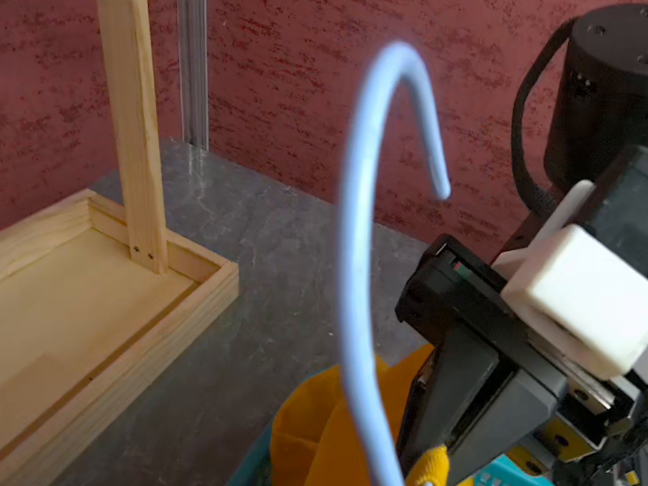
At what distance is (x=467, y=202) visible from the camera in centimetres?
79.8

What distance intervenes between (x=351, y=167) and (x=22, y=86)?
696 millimetres

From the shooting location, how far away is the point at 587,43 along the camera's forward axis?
0.181 m

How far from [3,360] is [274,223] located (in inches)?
15.31

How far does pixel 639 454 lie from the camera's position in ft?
1.761

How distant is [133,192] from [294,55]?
361 millimetres

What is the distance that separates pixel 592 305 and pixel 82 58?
0.748 meters

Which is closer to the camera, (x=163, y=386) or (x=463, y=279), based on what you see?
(x=463, y=279)

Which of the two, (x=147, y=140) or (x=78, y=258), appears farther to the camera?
(x=78, y=258)

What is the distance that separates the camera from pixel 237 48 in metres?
0.862

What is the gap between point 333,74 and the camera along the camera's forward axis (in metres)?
0.803

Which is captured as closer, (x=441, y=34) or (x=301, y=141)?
(x=441, y=34)

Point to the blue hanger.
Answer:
[352, 275]

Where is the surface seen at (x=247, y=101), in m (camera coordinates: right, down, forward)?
(-0.128, -0.233, 0.903)

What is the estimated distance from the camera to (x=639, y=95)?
0.166 metres

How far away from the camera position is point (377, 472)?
0.065 metres

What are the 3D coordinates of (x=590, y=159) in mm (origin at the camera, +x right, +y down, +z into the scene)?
(112, -33, 187)

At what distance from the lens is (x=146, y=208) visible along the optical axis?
60.9 cm
